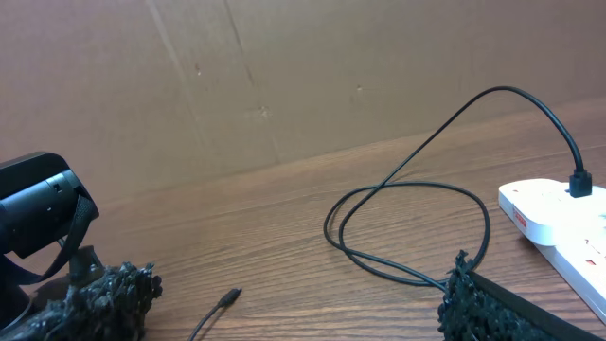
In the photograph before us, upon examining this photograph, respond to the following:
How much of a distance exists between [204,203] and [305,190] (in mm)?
209

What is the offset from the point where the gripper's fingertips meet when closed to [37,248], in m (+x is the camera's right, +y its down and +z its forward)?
(-0.205, 0.027, 0.142)

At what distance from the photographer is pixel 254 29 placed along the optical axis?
55.3 cm

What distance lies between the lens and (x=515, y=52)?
0.521 metres

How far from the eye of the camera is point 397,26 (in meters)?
0.525

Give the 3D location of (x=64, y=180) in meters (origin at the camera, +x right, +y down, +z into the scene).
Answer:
(-0.186, 0.009, 0.241)

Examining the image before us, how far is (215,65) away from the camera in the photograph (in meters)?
0.589

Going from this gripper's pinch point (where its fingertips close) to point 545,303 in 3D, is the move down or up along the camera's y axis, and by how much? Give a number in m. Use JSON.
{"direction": "down", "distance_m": 0.075}

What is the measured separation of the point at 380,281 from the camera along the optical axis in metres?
0.316

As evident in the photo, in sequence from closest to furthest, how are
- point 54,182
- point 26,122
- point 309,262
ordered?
point 54,182
point 309,262
point 26,122

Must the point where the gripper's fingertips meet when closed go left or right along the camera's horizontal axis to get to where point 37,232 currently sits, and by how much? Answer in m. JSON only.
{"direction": "left", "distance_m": 0.200}

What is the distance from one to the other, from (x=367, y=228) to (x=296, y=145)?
0.294 meters

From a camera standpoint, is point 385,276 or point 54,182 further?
point 385,276

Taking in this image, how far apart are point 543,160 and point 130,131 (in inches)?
29.68

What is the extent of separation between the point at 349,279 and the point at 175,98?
50.4 cm

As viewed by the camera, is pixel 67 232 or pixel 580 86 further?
pixel 580 86

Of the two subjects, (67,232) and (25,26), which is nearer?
(67,232)

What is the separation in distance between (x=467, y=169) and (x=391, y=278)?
22.9 centimetres

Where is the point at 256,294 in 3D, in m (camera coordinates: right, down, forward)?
(-0.050, 0.142, 0.348)

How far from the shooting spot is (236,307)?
339 mm

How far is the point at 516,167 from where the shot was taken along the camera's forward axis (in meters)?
0.417

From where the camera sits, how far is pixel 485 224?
0.340 metres

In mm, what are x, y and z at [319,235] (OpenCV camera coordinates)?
(26, 88, 409)

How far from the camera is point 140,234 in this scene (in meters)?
0.559

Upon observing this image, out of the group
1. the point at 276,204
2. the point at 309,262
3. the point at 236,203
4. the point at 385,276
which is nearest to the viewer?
the point at 385,276

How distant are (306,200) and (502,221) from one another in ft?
0.878

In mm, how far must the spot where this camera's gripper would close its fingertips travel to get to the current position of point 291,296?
259
